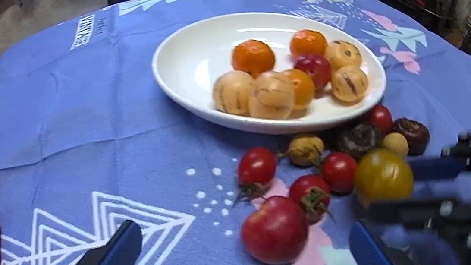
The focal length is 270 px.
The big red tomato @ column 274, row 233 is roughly 1.6 in across.
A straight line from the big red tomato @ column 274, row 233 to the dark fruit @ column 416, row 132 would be 6.8 in long.
